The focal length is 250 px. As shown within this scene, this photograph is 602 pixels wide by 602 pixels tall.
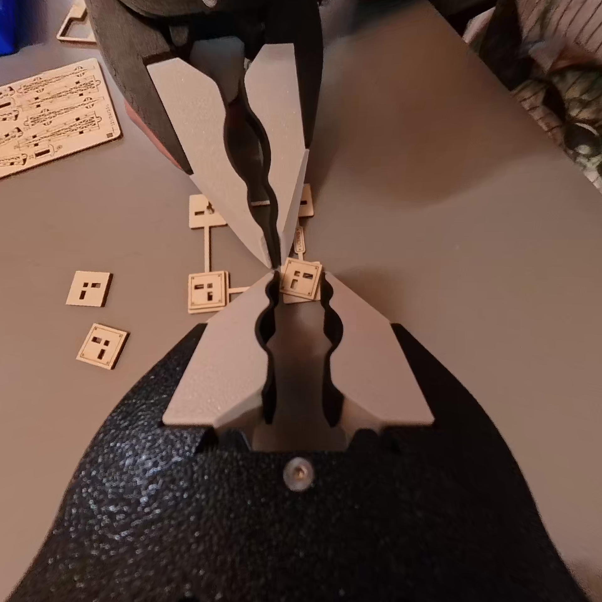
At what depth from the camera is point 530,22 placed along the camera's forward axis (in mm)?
181

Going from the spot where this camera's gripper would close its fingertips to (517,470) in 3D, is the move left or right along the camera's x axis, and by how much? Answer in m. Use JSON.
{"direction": "right", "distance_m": 0.047}

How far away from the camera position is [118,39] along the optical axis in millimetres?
97

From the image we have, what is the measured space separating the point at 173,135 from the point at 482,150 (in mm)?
205

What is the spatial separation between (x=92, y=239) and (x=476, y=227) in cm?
25.8

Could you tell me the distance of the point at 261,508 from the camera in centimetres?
4.5

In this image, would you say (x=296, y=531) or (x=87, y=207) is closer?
(x=296, y=531)

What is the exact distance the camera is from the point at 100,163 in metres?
0.19

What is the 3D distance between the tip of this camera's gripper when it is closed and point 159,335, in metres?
0.09

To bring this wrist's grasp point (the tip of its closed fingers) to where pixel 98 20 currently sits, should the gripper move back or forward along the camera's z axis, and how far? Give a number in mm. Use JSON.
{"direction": "back", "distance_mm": 59}

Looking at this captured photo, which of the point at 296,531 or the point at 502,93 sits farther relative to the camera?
the point at 502,93

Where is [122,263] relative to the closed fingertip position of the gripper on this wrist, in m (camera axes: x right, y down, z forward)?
(-0.118, -0.010, 0.014)

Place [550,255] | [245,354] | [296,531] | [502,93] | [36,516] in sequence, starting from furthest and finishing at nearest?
[502,93]
[550,255]
[36,516]
[245,354]
[296,531]

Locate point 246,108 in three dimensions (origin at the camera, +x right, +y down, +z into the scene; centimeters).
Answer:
(-2.5, -9.0, 11.9)

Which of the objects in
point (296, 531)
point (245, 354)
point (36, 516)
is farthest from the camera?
point (36, 516)

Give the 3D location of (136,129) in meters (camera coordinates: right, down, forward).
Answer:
(-0.128, -0.133, 0.196)

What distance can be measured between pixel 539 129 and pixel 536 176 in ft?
0.14

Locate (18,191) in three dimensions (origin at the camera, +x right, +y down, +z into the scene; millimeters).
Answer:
(-204, -79, 183)

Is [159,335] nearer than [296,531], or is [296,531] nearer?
[296,531]

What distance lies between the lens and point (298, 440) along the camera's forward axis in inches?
5.41

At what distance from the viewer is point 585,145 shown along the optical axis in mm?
175

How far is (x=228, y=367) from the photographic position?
78mm

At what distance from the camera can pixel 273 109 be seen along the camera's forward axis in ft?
0.39

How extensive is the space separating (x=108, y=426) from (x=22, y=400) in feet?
0.47

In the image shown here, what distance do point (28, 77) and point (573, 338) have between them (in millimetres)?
445

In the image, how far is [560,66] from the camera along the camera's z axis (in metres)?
0.17

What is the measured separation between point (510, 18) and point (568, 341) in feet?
0.81
